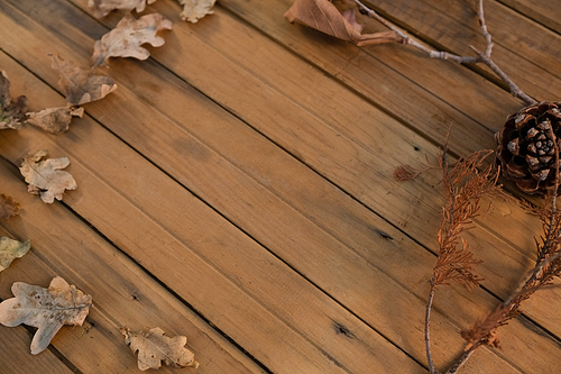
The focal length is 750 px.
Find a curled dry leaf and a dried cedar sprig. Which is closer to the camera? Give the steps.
Curled dry leaf: pixel (130, 38), depth ≈ 70.6 cm
Dried cedar sprig: pixel (459, 222), depth ≈ 59.0 cm
Comparison: 59.0 < 70.6
Answer: dried cedar sprig
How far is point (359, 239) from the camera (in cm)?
64.4
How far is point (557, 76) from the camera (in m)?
0.70
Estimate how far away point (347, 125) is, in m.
0.68
